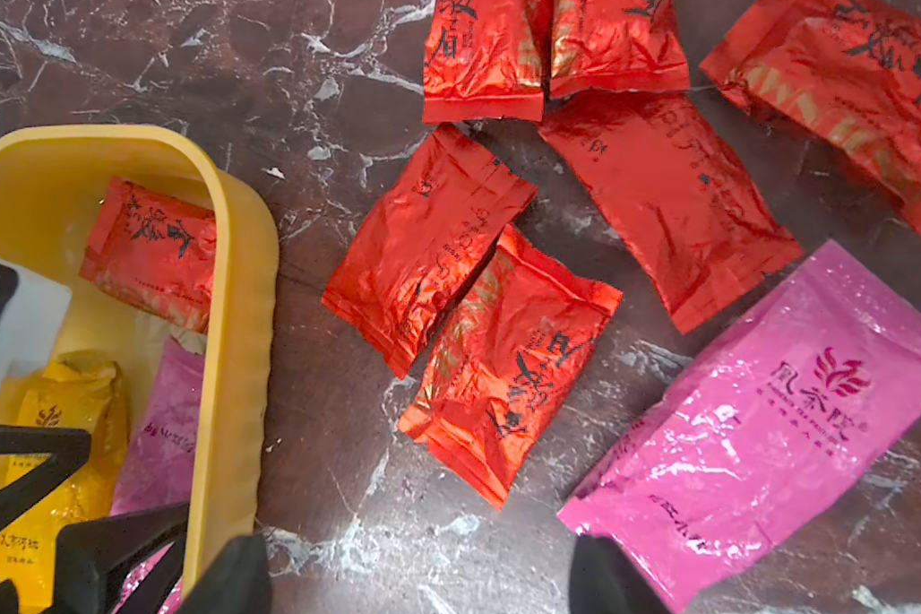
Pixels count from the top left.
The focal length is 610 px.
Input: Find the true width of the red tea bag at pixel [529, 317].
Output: 5 cm
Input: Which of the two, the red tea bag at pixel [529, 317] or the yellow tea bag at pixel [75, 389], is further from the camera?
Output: the yellow tea bag
